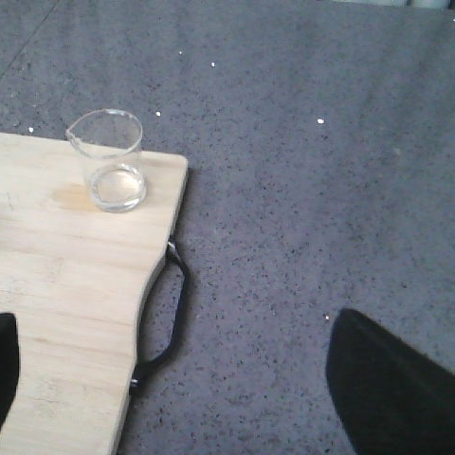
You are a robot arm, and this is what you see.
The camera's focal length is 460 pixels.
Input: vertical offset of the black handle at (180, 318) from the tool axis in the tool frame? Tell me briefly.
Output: Go 3.7 in down.
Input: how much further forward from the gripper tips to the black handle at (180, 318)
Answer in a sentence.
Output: The axial distance from the jaws to the black handle at (180, 318) is 6.2 in.
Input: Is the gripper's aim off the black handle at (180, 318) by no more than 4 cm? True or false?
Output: false
